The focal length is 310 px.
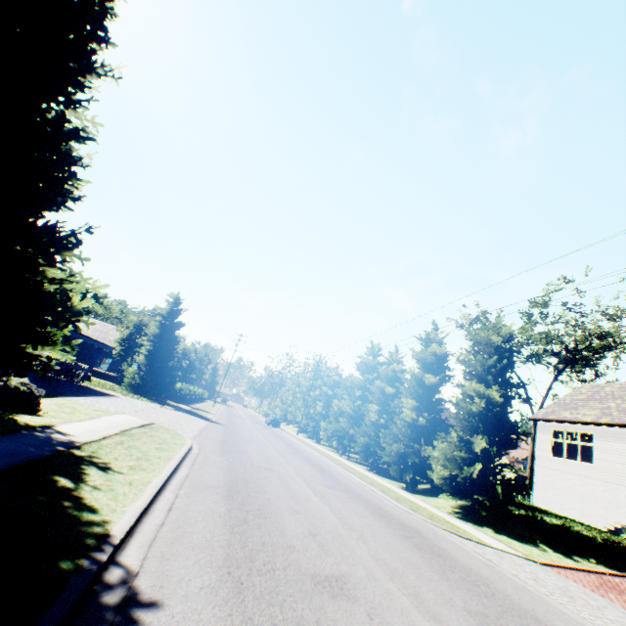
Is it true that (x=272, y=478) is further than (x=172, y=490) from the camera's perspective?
Yes

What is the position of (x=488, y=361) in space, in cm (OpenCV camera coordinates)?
(945, 261, 1684)

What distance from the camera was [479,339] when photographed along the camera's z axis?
1786 centimetres

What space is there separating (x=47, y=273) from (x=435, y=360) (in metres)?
22.3

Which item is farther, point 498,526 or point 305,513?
point 498,526

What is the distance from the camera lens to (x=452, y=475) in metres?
16.0

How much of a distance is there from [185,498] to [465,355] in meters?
35.9

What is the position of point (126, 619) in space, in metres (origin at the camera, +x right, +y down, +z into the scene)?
(-1.69, 2.78, 2.84)

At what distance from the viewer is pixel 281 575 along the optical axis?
445 centimetres

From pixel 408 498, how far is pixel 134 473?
1386 centimetres

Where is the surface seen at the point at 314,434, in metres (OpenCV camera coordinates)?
(0.19, 15.90, 40.88)

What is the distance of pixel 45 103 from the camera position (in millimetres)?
7766

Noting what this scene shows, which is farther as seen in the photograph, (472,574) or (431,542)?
(431,542)

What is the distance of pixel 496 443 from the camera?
16.1 m

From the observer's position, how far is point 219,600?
351cm

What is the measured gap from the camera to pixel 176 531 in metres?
4.79

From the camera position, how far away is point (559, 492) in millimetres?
20891

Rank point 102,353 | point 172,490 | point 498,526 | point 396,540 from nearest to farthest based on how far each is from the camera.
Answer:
point 172,490 → point 396,540 → point 498,526 → point 102,353

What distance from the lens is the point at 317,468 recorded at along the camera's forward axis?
667 inches

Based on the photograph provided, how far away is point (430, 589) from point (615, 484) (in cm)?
2070

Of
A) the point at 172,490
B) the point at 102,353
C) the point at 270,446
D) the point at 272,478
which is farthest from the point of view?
the point at 102,353

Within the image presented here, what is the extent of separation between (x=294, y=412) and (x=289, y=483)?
44708mm

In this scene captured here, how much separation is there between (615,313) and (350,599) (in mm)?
37811
